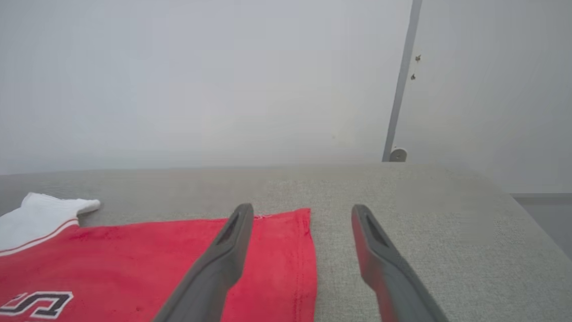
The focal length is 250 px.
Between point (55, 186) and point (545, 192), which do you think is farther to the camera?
point (545, 192)

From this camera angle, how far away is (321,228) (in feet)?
0.920

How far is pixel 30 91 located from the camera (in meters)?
0.551

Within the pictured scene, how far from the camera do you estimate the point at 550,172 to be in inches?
25.19

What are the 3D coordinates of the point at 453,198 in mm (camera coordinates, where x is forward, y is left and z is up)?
(319, -225, -49)

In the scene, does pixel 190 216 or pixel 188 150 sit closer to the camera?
pixel 190 216

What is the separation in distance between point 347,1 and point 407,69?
0.588 ft

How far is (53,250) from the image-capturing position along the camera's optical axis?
274 mm

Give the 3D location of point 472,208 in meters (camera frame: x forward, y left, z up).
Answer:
(0.300, -0.238, -0.060)

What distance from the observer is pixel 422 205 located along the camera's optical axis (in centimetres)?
30.8

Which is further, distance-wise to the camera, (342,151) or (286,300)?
(342,151)

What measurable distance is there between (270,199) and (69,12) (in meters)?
0.515

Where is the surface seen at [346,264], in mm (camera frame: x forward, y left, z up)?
(236, -60, -102)

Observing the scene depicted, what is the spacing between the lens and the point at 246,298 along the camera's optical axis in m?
0.211

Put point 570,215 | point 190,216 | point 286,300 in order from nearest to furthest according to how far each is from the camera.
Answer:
1. point 286,300
2. point 190,216
3. point 570,215

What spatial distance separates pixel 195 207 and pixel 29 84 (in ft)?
1.716

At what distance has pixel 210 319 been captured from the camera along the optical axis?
62 millimetres

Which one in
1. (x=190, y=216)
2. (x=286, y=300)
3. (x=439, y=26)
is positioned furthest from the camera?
(x=439, y=26)

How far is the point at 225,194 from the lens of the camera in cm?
35.1

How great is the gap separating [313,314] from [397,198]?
195mm

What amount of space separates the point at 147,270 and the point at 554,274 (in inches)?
16.15

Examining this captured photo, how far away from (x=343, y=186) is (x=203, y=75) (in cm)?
37.2

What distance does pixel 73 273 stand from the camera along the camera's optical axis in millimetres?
252
